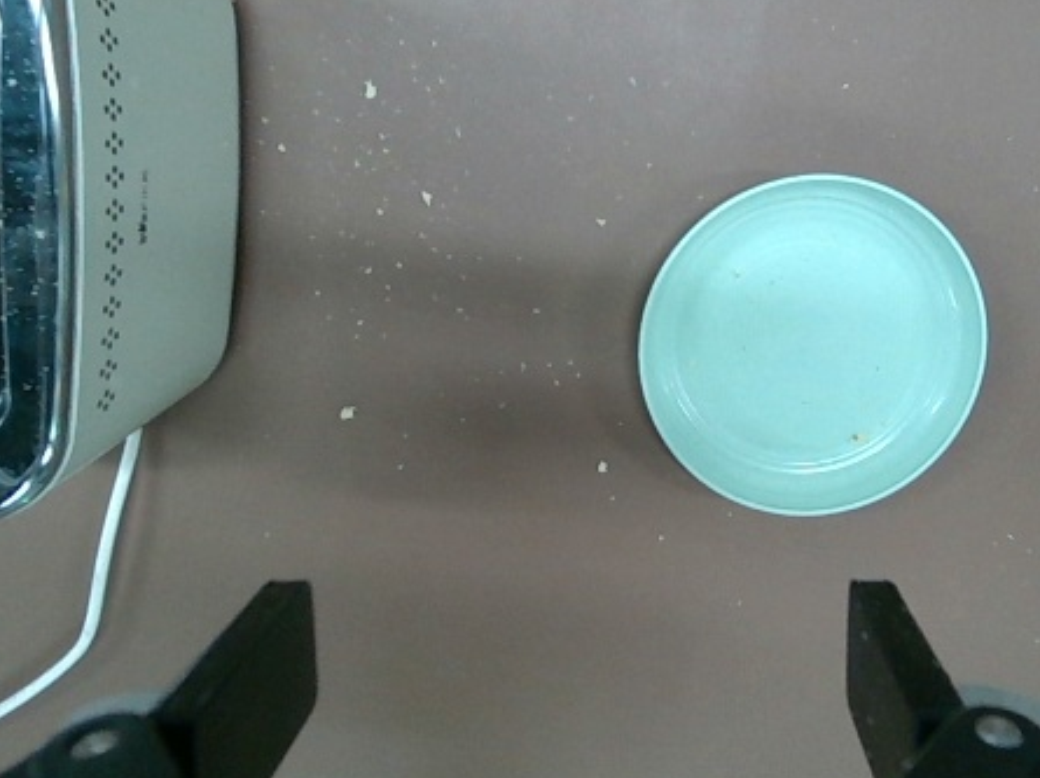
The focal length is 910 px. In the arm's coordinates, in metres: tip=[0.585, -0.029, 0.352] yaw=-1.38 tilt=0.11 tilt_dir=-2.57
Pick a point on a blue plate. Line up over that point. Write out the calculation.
Blue plate: at (812, 339)
Where the gripper would land: (596, 248)
Error right in the picture ≈ 0.124 m
Error up in the picture ≈ -0.056 m
Picture right, in the arm's axes = (cos(yaw), sin(yaw)) = (cos(-1.38), sin(-1.38)) = (0.190, -0.982)
Picture up, in the arm's axes = (-sin(yaw), cos(yaw)) = (0.982, 0.190)
Move = error right × picture right + error up × picture up = 0.124 × (0.190, -0.982) + (-0.056) × (0.982, 0.190) = (-0.031, -0.132) m
New position = tip + move = (0.585, -0.029) + (-0.031, -0.132) = (0.554, -0.161) m
Distance to move = √((-0.031)² + (-0.132)²) = 0.136 m
Lined up before moving (within 0.02 m)? 0.136 ≥ 0.02, so no
